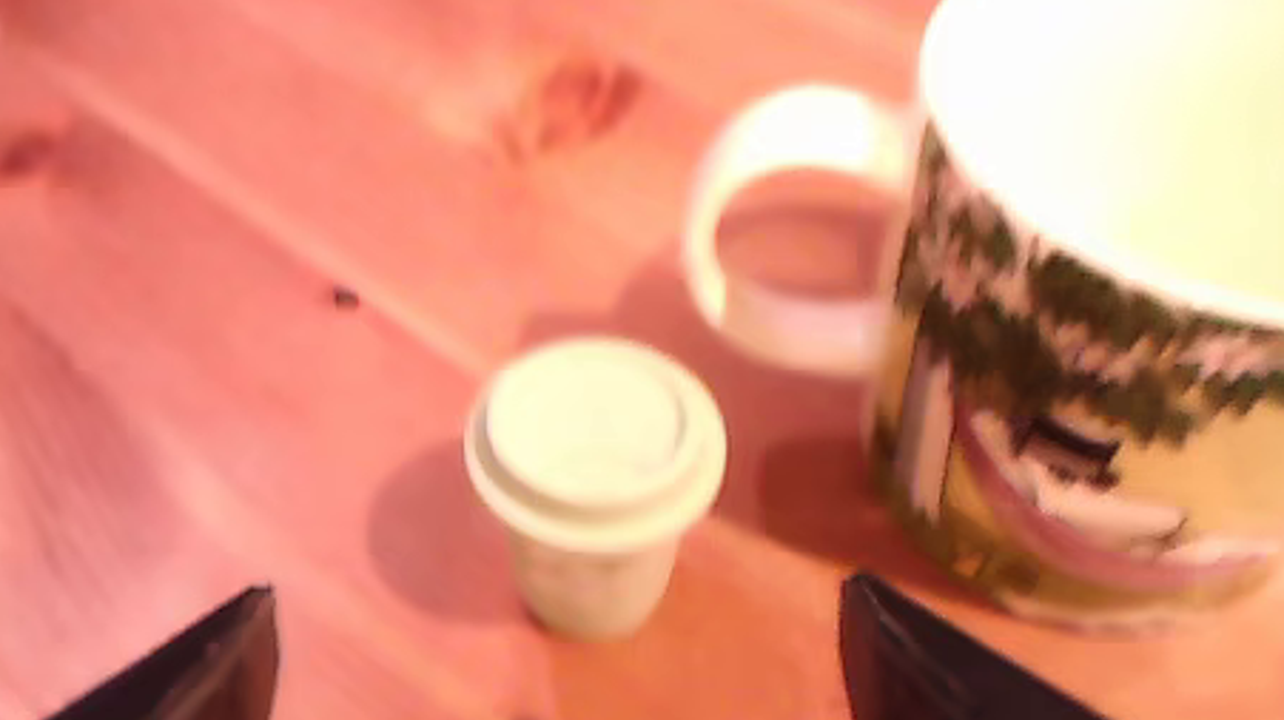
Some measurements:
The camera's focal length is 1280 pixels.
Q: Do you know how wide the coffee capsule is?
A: Looks like 3.5 cm.
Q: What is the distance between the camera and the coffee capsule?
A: Its depth is about 17.5 cm.
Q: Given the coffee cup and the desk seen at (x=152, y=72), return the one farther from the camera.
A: My answer is the desk.
